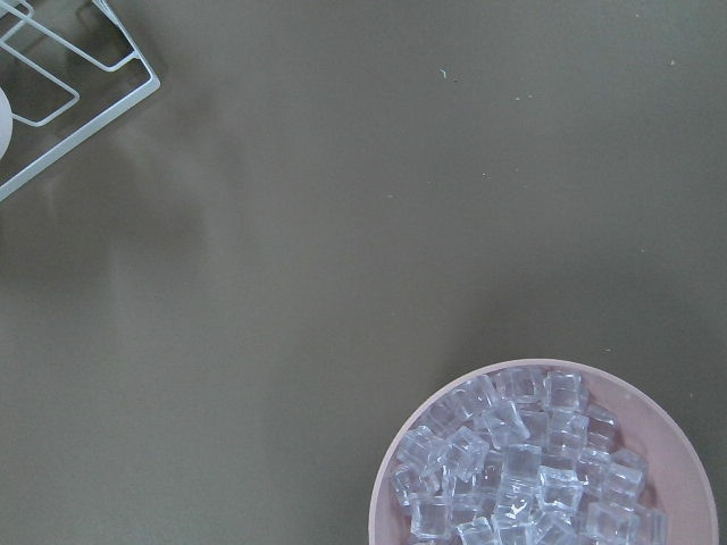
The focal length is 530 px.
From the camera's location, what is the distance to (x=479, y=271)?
0.41m

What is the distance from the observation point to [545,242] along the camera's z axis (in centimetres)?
40.3

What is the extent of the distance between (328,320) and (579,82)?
0.876 feet

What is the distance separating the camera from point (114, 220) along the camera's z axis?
0.42 meters

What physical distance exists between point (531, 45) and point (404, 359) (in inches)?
10.30

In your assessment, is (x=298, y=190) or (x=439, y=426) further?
(x=298, y=190)

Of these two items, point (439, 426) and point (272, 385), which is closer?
point (439, 426)

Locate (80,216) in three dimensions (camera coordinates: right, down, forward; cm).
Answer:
(-22.6, -4.7, 42.0)

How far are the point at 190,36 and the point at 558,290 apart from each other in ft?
1.15

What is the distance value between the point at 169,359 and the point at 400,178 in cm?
22.8

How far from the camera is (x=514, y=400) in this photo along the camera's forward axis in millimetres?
334

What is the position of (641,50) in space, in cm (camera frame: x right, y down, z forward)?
(21.4, -17.4, 40.6)

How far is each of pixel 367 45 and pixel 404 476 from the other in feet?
1.05

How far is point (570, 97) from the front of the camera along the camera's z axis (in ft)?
1.33

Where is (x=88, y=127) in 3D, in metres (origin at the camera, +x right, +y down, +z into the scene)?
(-0.218, -0.117, 0.417)

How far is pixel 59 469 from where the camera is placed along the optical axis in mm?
411

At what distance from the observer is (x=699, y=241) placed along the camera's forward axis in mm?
398

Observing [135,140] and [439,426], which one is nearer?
[439,426]

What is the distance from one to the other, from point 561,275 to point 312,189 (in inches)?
7.95

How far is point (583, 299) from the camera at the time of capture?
0.40 m

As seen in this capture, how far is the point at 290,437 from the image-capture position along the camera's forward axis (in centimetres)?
40.5
